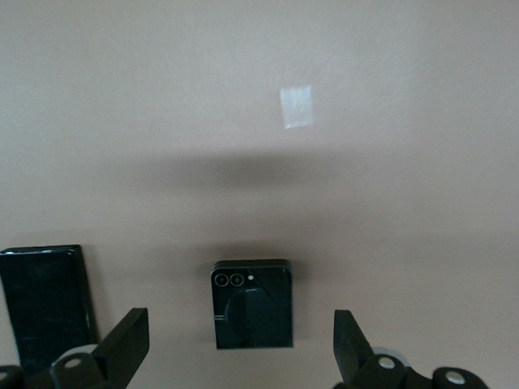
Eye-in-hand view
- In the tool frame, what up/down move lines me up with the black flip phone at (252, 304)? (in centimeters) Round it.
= 4 down
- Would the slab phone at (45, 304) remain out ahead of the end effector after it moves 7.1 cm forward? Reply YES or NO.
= YES
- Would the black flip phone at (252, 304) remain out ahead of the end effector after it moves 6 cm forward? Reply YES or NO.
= YES
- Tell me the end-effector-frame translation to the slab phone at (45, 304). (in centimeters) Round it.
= 19 to the left / 4 down / 12 forward
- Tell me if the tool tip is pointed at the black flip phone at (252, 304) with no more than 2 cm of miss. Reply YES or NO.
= NO
